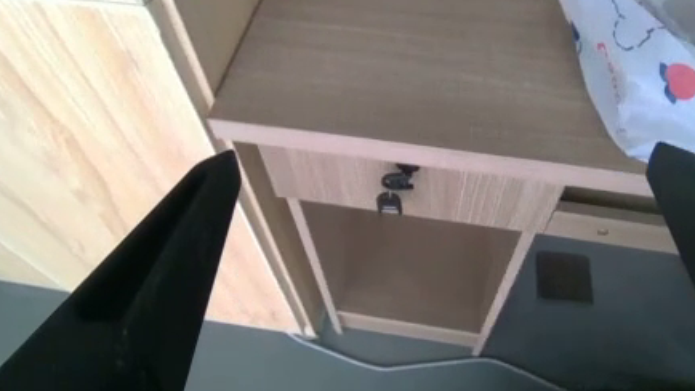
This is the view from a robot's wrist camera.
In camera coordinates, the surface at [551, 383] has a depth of 1019 mm.
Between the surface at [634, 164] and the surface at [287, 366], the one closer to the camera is the surface at [634, 164].
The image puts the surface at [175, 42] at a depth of 420 mm.
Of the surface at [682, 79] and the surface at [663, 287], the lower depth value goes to the surface at [682, 79].
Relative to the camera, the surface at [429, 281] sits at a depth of 1005 mm.
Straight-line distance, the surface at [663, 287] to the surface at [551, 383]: 345 mm.
